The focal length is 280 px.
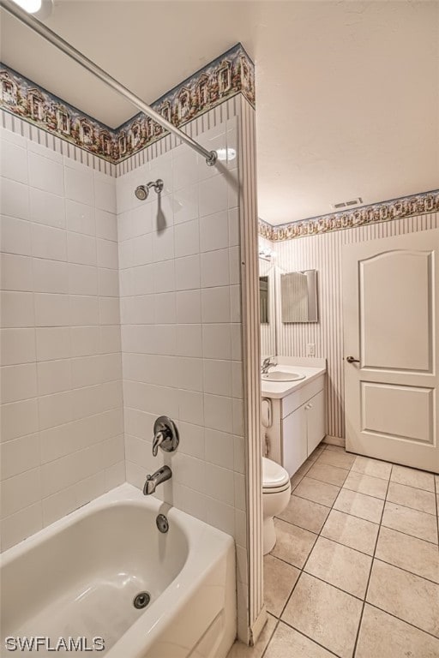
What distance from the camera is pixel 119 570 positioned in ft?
4.55

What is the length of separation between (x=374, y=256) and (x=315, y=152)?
3.75 ft

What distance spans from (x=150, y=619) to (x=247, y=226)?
4.43 feet

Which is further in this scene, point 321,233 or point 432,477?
point 321,233

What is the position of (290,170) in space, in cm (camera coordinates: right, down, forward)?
(50, -113, 202)

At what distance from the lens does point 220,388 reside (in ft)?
3.94

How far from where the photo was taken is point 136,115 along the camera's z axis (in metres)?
1.48

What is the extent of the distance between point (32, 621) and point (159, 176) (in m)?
2.00

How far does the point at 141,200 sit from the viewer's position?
1.41 m

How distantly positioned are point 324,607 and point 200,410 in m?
1.09

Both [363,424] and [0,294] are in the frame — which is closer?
[0,294]

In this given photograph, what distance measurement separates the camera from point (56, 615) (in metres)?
1.18

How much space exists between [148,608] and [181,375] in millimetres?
798

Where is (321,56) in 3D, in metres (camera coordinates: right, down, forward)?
(0.42, -1.11, 1.15)

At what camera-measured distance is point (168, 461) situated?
1.41 m

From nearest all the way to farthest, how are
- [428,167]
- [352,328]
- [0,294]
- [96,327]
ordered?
1. [0,294]
2. [96,327]
3. [428,167]
4. [352,328]

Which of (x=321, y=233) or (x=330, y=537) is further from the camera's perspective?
(x=321, y=233)

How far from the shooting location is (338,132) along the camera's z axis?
1615mm

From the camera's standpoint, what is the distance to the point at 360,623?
1241 mm

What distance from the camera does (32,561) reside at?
117 cm

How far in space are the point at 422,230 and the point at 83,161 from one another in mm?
2662

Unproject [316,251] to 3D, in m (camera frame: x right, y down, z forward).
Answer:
(1.01, -0.81, 2.94)

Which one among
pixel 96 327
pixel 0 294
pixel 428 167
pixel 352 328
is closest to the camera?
pixel 0 294
